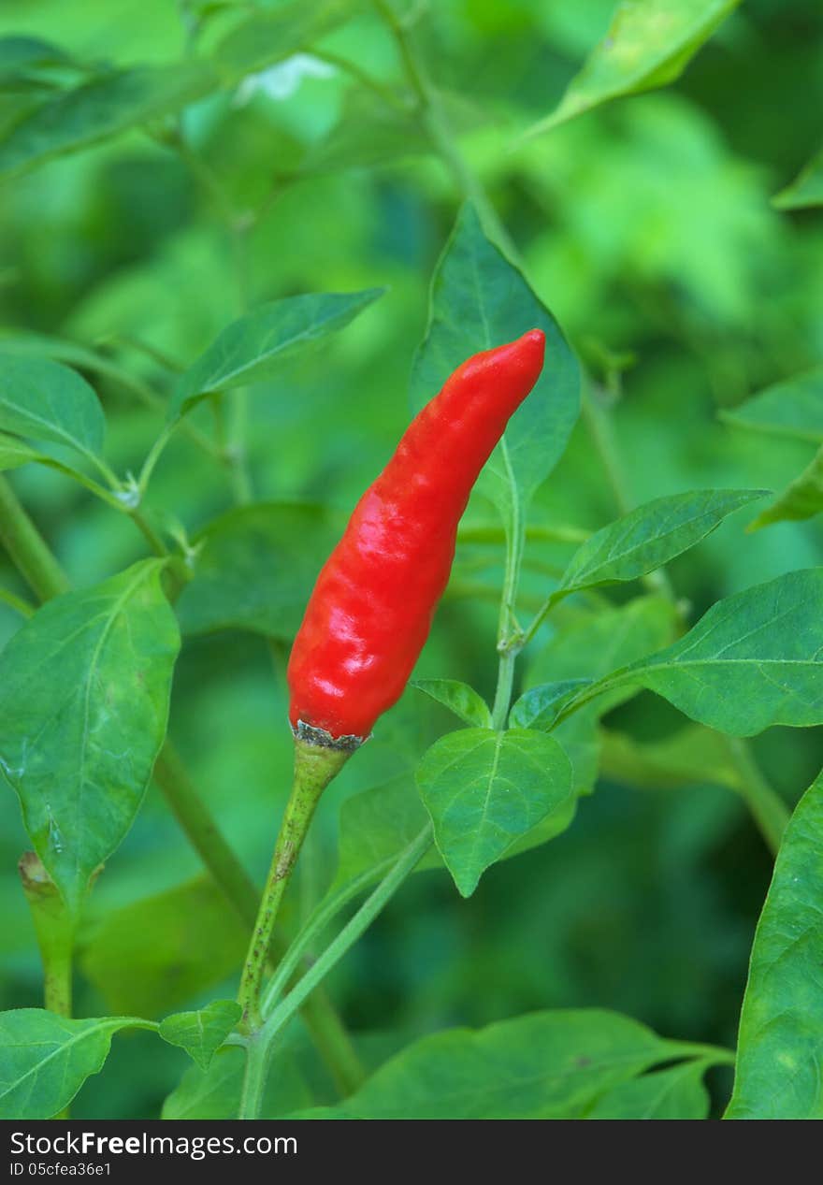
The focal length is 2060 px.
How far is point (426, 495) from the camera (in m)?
0.215
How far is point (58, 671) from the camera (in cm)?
20.8
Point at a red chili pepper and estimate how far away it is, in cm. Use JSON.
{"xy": [401, 550], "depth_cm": 21.5}
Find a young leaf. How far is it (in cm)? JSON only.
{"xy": [512, 1069], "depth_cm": 25.6}
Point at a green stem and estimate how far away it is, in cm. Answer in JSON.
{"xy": [247, 908], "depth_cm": 24.2}
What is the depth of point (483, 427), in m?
0.212
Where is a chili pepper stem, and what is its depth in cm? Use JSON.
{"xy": [284, 860], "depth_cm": 20.9}
